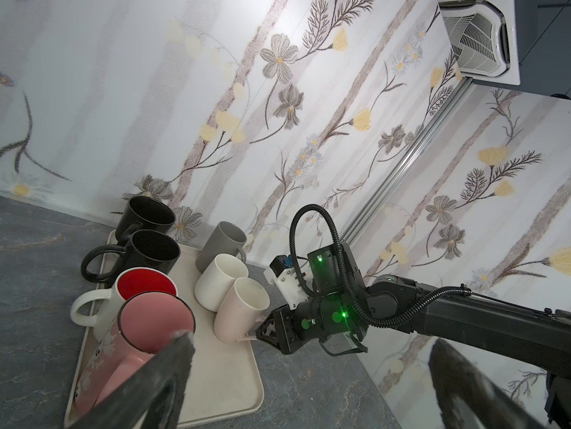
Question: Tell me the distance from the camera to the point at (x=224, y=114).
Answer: 0.598 metres.

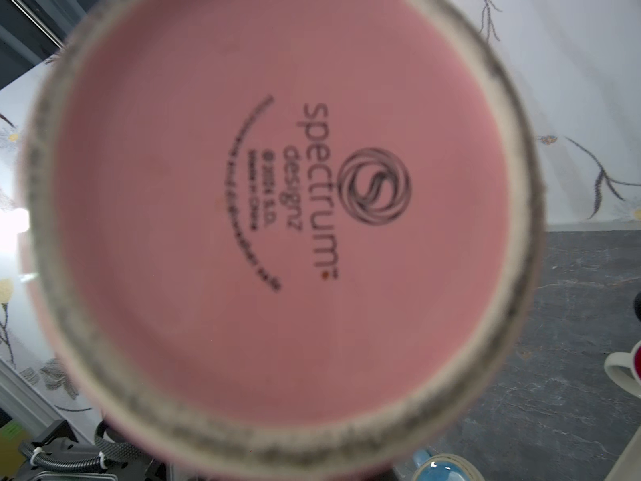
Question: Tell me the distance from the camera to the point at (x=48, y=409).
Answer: 0.556 metres.

